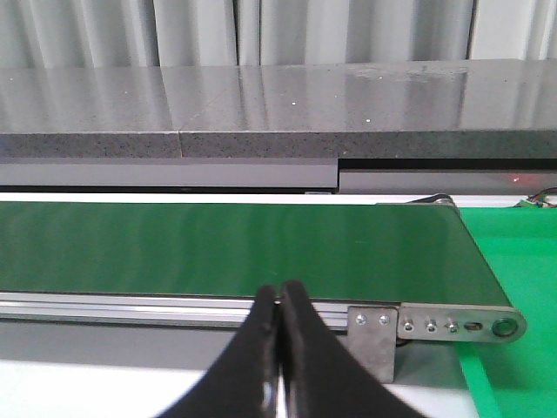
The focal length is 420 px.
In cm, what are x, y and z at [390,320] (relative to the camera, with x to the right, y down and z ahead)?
(7.3, 8.1, 28.8)

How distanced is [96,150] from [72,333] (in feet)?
1.03

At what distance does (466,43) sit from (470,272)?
0.98 m

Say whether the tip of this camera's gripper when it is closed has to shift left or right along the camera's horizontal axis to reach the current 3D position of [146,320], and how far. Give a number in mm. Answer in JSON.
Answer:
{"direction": "left", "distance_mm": 103}

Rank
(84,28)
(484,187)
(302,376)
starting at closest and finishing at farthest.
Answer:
(302,376), (484,187), (84,28)

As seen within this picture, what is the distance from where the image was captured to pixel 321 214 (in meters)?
0.41

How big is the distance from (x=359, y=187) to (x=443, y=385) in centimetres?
34.7

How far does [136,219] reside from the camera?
1.367 ft

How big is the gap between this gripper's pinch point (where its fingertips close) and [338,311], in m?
0.19

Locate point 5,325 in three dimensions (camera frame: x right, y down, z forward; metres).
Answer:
(-0.253, 0.115, 0.394)

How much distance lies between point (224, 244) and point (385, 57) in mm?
930

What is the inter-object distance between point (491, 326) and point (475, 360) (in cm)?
2.8

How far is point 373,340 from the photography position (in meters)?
0.29

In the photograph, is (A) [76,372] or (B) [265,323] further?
(A) [76,372]

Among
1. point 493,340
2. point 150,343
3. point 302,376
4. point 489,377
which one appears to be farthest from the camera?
point 150,343

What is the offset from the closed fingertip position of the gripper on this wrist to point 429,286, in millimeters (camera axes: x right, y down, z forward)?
(103, 29, 185)

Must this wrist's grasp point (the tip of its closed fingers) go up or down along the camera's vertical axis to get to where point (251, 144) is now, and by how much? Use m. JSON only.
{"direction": "up", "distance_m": 0.109}

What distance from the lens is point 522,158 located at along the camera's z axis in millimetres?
557

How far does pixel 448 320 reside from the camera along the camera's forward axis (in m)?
0.28

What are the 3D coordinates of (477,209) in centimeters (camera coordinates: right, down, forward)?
(22.3, 1.1, 48.8)

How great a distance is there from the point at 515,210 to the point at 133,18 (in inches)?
43.41

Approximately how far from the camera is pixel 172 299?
310 mm

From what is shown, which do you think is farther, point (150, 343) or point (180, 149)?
point (180, 149)

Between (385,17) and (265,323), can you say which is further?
(385,17)

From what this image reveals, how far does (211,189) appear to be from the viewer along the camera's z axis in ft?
2.12

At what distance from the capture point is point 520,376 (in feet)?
1.02

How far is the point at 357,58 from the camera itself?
114.7cm
